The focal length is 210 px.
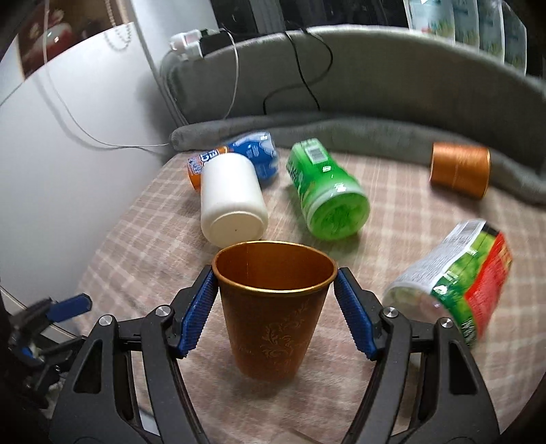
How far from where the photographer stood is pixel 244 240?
214mm

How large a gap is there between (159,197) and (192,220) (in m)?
0.124

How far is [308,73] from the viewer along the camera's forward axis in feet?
0.887

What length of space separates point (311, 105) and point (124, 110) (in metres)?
0.406

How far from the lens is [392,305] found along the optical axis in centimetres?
11.1

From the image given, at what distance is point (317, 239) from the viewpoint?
218 mm

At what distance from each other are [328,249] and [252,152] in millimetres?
151

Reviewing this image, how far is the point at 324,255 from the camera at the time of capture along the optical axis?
12.4cm

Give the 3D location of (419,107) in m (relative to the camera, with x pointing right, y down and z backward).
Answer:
(0.218, -0.164, -0.228)

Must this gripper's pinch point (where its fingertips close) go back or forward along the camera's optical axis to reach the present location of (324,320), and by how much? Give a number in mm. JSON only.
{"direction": "forward", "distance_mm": 30}

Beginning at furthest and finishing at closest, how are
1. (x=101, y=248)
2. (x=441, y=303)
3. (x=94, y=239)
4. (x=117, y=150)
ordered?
1. (x=117, y=150)
2. (x=94, y=239)
3. (x=101, y=248)
4. (x=441, y=303)

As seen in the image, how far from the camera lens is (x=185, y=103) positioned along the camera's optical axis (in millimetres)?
411

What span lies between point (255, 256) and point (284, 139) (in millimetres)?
249

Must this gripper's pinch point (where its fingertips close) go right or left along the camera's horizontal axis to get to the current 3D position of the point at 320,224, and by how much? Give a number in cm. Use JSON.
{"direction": "right", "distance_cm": 4.1}

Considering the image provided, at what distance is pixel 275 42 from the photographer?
0.247 m

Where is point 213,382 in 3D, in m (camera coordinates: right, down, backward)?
(-0.053, 0.146, -0.136)

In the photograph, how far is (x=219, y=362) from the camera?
0.488 ft

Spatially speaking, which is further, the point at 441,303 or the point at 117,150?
the point at 117,150

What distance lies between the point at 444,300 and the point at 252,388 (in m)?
0.154

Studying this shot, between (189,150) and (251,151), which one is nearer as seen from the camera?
(251,151)

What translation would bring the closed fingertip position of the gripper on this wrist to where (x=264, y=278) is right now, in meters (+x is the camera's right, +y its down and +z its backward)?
(-0.008, 0.008, -0.017)

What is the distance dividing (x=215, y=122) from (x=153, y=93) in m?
0.220

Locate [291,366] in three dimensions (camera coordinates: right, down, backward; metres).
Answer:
(0.011, 0.097, -0.110)

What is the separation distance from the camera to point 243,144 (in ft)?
0.864

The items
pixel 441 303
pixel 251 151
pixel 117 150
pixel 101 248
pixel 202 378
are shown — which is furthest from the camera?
pixel 117 150

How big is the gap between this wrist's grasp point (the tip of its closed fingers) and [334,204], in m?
0.082

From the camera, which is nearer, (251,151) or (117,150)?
(251,151)
